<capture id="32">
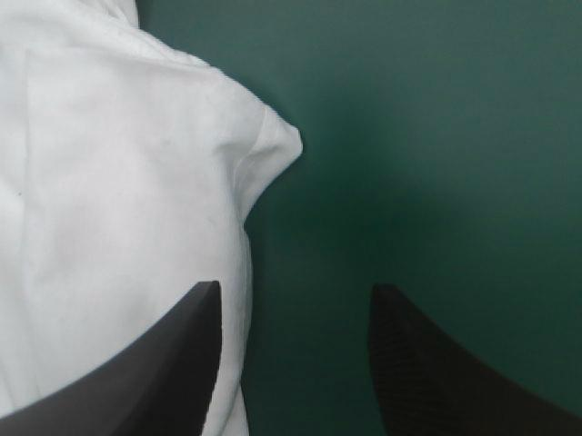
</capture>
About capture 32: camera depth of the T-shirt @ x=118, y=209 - 18 centimetres
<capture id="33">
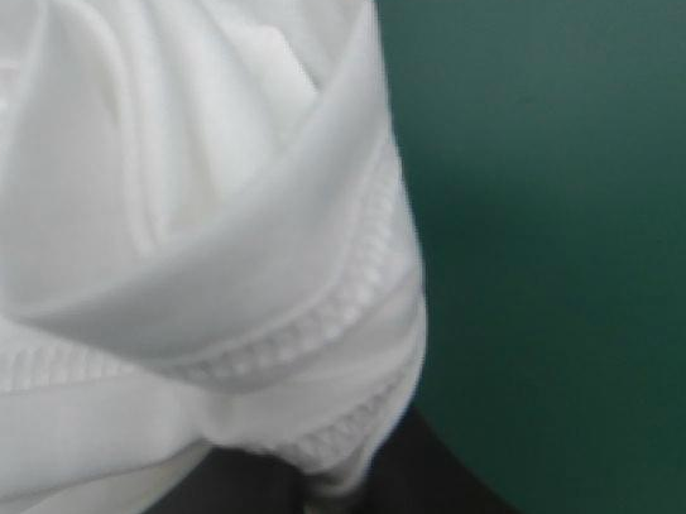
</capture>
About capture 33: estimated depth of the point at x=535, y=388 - 17 centimetres
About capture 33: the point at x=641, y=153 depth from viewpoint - 15 centimetres
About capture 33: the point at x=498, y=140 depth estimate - 14 centimetres
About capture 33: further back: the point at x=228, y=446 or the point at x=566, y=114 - the point at x=566, y=114
